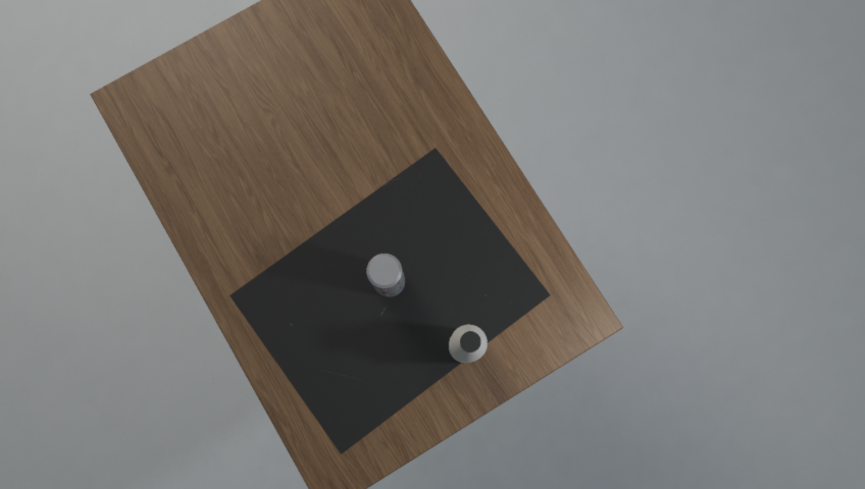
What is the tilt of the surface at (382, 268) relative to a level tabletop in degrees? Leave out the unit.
0
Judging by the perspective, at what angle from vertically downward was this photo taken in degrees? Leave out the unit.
10
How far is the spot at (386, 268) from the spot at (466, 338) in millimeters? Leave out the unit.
163
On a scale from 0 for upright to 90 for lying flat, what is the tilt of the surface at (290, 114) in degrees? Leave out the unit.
90
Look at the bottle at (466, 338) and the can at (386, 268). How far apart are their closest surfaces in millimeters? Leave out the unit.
112
